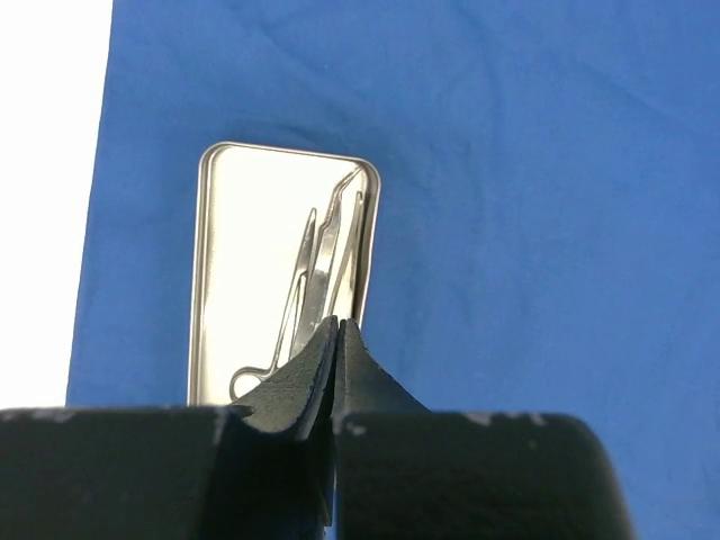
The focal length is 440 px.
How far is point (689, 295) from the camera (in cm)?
29.9
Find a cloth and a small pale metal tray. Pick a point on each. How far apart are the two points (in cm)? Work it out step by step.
Cloth: at (541, 135), depth ~ 25.3 cm
Small pale metal tray: at (268, 201), depth ~ 23.8 cm
Gap in the image plane ~ 15.9 cm
Depth gap = 25.3 - 23.8 = 1.5 cm
Total distance = sqrt(gap in the image plane**2 + depth gap**2) = sqrt(15.9**2 + 1.5**2) = 16.0 cm
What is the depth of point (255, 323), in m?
0.256
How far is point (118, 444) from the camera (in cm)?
3.1
